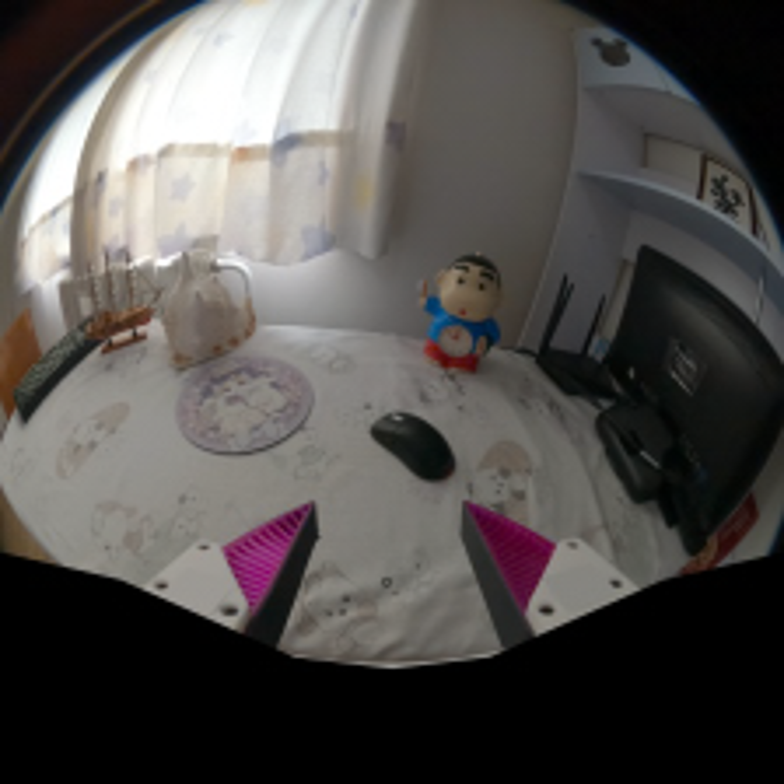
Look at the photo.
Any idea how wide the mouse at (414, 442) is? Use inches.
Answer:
2.3
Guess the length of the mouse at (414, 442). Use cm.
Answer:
11.8
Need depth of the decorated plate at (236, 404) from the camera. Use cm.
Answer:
41.9
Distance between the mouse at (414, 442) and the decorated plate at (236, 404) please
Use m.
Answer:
0.269
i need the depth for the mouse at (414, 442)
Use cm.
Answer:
39.0
